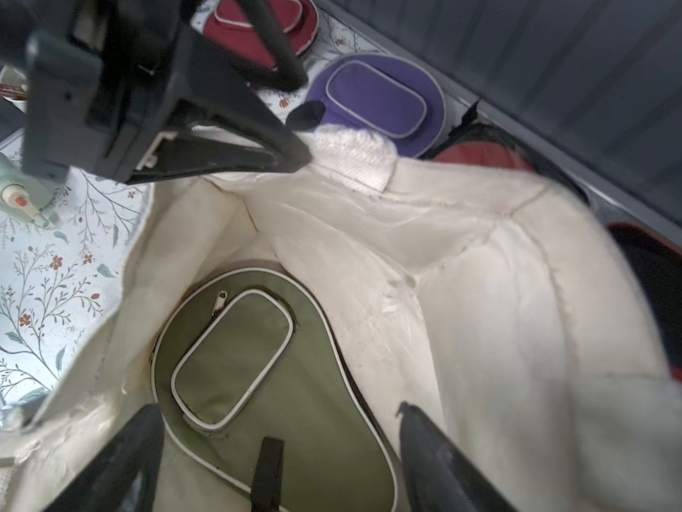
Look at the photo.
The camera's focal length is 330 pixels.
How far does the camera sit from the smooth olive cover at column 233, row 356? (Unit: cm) 34 cm
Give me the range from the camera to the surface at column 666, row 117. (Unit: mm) 397 mm
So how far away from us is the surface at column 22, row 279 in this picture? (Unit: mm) 389 mm
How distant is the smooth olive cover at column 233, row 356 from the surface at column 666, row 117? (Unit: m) 0.50 m
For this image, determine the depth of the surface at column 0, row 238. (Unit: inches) 16 in
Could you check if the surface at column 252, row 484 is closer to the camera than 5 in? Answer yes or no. No
